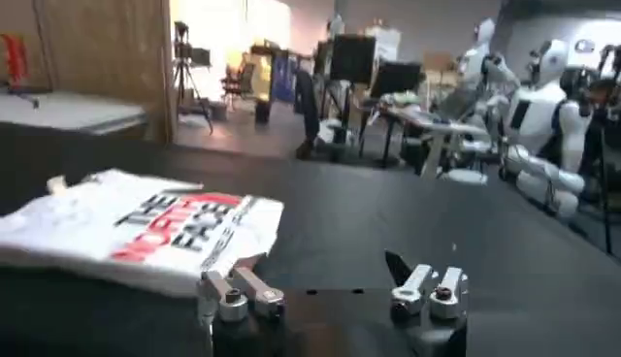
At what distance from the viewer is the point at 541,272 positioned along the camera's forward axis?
0.411 meters

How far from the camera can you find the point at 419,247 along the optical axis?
0.441 m

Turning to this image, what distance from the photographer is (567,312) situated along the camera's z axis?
0.337m

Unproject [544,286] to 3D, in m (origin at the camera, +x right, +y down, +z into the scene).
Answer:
(0.282, 0.126, 0.380)

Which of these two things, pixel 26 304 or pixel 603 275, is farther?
pixel 603 275

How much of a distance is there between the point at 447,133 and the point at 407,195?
1.252 metres

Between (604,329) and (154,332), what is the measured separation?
0.431 metres

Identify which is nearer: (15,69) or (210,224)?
(210,224)

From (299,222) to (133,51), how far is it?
1.373 m

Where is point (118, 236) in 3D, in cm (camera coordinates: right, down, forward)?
(-20.8, 5.7, 33.5)

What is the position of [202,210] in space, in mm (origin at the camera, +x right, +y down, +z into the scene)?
(-145, 36, 412)

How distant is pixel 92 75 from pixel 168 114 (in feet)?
1.579

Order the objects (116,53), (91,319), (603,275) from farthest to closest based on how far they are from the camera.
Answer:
(116,53)
(603,275)
(91,319)

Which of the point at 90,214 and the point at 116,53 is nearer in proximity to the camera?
the point at 90,214

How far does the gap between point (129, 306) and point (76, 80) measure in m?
1.588

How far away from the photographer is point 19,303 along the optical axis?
10.57 inches

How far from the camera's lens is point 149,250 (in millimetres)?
317

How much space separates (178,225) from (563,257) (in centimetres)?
53.2

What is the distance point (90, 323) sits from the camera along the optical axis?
0.841ft

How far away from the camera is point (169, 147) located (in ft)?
2.484

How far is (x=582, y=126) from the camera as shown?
1.547 meters

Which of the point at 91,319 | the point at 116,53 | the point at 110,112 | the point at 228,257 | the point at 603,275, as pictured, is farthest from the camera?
the point at 116,53

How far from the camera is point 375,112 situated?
235.4 cm
